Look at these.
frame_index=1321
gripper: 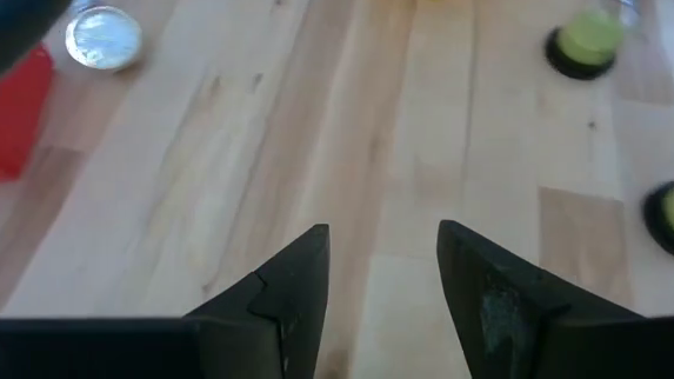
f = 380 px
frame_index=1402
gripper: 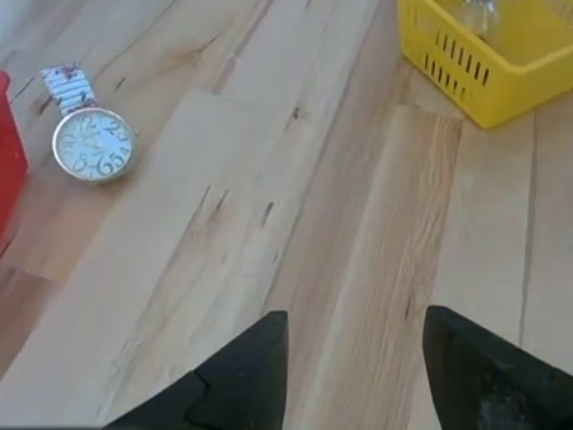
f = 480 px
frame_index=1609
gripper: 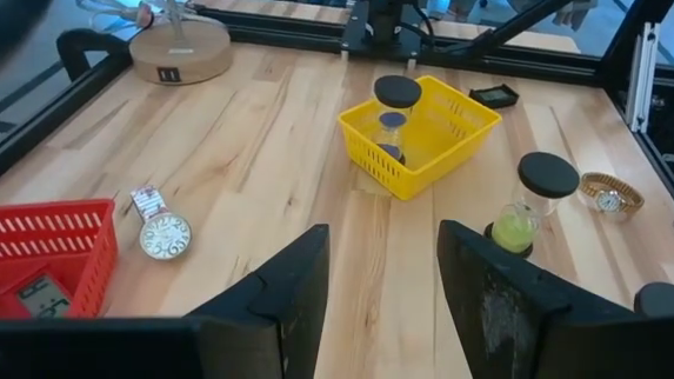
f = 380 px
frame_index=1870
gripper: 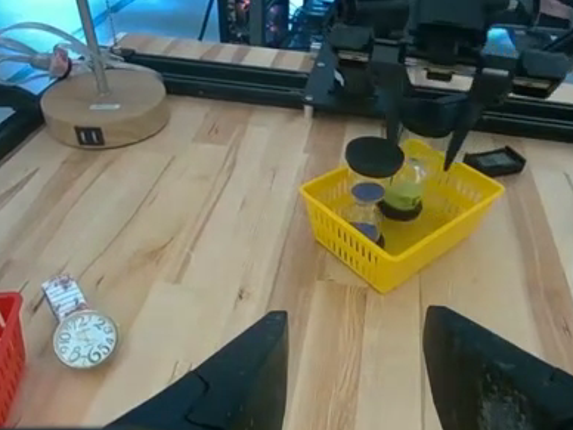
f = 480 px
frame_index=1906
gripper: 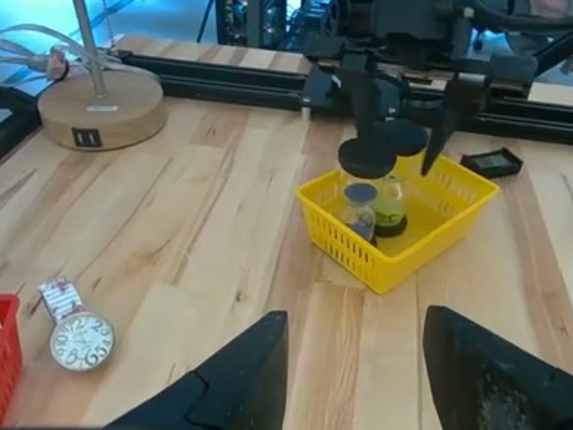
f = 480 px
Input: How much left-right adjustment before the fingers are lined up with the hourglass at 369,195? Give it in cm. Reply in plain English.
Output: It's 3 centimeters right.
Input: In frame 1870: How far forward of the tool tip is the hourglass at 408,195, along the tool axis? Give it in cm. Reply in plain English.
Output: About 33 centimeters, forward only.
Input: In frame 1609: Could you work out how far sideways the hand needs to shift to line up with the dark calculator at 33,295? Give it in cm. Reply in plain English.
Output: 25 centimeters left.
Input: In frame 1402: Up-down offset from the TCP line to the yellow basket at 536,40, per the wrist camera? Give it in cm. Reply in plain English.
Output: Just 8 centimeters up.
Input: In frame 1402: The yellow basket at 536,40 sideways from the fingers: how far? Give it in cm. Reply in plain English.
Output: 15 centimeters right.
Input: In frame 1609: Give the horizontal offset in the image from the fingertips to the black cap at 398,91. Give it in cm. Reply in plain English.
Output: 3 centimeters right.
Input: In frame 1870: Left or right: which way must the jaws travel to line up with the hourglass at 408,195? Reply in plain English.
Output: Right!
